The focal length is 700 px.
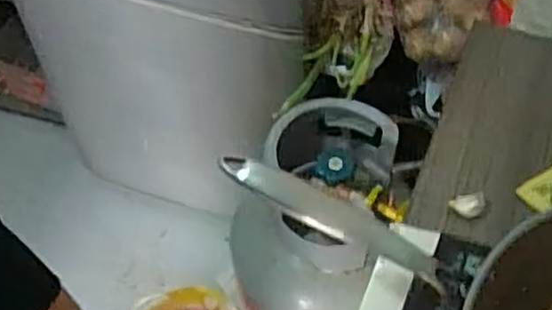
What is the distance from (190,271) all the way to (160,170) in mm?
246

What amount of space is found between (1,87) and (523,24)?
4.043ft

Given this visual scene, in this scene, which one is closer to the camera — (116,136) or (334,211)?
(334,211)

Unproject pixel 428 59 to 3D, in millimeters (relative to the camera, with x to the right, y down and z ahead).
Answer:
(273, -169, 1246)

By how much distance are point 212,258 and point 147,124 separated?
33.6 cm

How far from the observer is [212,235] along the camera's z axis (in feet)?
5.385

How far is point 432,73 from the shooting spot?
1.272 meters

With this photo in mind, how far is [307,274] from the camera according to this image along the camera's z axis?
102.3cm

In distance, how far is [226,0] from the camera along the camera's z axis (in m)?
1.227

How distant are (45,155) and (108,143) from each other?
0.185 meters

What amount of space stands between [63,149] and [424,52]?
0.967 m

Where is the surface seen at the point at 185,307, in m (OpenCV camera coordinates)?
(-0.171, 0.293, 1.347)

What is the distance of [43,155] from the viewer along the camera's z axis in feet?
5.944

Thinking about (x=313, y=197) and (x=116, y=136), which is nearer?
(x=313, y=197)

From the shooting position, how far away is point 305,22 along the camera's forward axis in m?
1.204

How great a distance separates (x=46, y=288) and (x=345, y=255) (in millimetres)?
633

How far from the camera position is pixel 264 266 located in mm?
1029

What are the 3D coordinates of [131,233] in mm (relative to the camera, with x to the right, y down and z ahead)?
(-346, 193, 1743)

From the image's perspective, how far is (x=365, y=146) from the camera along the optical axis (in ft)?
3.445

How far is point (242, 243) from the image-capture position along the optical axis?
1027 mm
